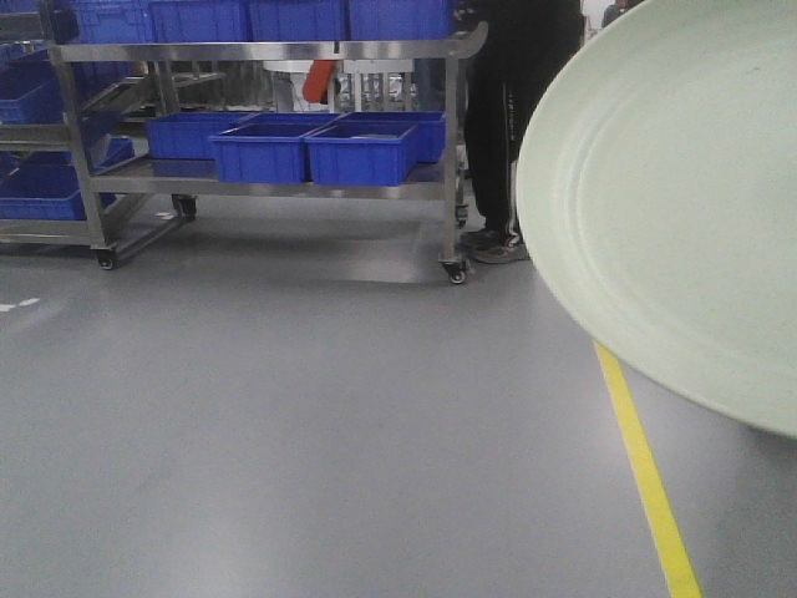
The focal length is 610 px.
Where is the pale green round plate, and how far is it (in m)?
(658, 172), 0.269 m
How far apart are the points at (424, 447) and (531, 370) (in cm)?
45.6
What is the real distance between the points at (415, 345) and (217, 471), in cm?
75.3
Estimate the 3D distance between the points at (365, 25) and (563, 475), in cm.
164.7
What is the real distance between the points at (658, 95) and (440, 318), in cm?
186.7
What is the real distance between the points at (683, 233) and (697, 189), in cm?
2.2
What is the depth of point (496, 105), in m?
2.266
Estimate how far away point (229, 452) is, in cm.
149.5
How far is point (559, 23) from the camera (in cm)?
217.9
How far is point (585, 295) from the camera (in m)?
0.243
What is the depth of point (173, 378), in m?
1.847
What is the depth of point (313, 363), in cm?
186.3
